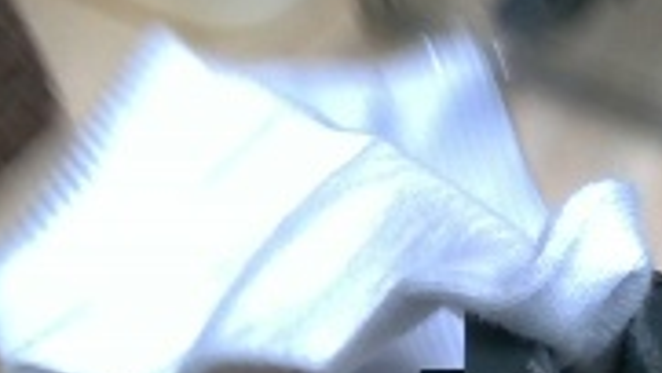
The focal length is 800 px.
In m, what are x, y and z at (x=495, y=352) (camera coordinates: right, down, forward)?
(0.019, 0.019, 0.088)

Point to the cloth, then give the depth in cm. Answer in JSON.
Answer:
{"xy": [272, 261], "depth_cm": 15.2}

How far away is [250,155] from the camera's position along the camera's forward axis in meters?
0.18

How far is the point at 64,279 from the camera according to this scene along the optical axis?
18.1 centimetres

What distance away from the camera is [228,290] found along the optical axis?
0.16m

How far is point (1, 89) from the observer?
22.0cm

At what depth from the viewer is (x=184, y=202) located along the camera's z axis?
0.18m

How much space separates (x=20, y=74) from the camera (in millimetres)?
224

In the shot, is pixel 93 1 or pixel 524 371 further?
pixel 93 1

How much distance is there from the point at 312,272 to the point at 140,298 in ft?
0.15

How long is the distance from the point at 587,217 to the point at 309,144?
8.8cm

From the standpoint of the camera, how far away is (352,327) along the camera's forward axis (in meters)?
0.12

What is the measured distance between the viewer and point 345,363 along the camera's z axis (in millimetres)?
130

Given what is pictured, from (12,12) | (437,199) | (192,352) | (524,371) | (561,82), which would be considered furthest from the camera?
(561,82)

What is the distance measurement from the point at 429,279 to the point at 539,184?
0.378 feet

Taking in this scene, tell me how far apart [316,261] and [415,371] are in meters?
0.06

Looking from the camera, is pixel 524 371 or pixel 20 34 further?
pixel 20 34

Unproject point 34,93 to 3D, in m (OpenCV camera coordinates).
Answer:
(-0.074, -0.023, 0.230)
